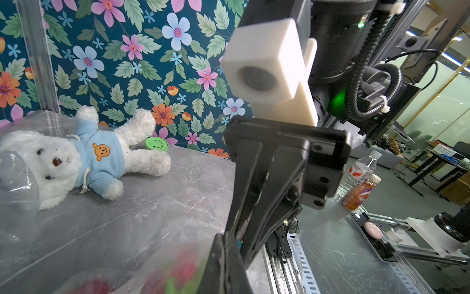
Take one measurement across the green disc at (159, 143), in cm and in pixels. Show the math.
True size: about 6.9 cm
Edge pixels: (145, 142), (168, 144)
Size in pixels = sqrt((168 - 145)^2 + (144 - 142)^2) = 23 px
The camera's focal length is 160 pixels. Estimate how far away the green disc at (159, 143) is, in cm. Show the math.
Depth = focal length * true size / size in pixels = 160 * 6.9 / 23 = 48.0 cm
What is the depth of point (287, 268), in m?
0.411
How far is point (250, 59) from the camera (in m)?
0.073
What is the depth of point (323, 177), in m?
0.134
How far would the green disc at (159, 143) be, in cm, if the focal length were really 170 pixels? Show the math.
Depth = focal length * true size / size in pixels = 170 * 6.9 / 23 = 51.0 cm
